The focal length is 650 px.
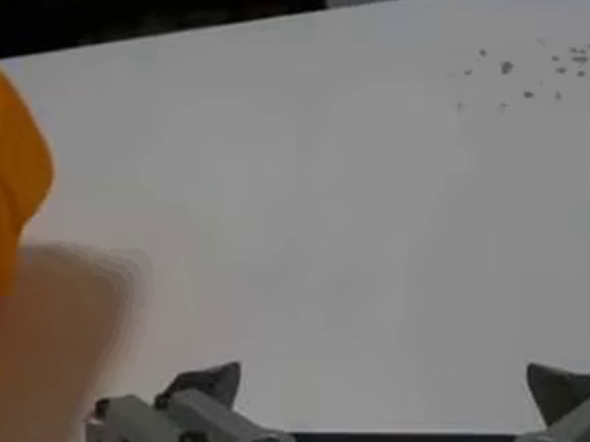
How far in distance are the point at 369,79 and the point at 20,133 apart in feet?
0.888

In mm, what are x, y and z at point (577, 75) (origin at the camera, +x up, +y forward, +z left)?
(106, 452, -206)

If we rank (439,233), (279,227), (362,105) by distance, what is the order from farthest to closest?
(362,105), (279,227), (439,233)

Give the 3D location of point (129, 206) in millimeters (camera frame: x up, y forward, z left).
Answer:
(10, 457, 113)

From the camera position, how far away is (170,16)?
6.724ft

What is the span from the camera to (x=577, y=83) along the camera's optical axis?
1.464ft

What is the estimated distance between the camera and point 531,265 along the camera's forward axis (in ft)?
1.106

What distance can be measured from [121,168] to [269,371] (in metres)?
0.234

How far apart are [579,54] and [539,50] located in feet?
0.099

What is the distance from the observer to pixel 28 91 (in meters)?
0.629

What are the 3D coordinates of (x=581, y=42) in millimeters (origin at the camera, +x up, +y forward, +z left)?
(139, 484, -223)

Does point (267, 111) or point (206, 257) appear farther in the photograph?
point (267, 111)

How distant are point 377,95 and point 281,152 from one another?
0.090m

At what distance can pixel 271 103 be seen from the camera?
0.516 meters

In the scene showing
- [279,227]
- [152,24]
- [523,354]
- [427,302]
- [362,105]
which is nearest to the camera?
[523,354]

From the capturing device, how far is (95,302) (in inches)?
15.51

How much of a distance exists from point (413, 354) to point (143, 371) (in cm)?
14.2

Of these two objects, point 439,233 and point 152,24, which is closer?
point 439,233

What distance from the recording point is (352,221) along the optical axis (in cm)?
39.3

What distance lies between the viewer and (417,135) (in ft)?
1.453

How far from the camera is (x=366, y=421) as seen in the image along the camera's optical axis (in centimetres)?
29.5

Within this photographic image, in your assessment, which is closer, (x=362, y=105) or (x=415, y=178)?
(x=415, y=178)

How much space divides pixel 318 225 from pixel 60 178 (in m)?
0.219
